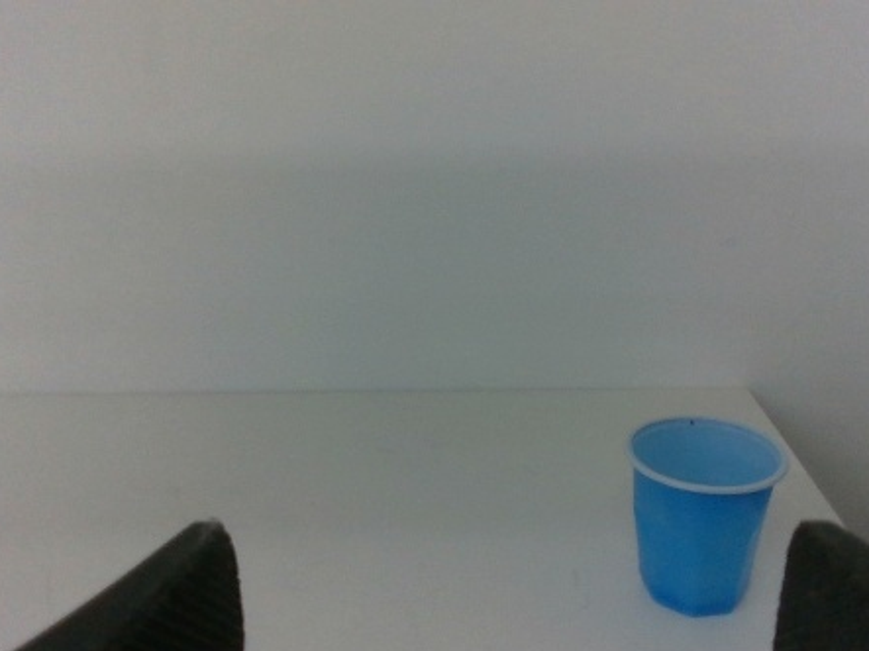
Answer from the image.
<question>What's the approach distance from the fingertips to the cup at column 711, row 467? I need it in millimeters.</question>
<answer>281</answer>
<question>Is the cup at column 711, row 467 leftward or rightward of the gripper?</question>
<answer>right</answer>
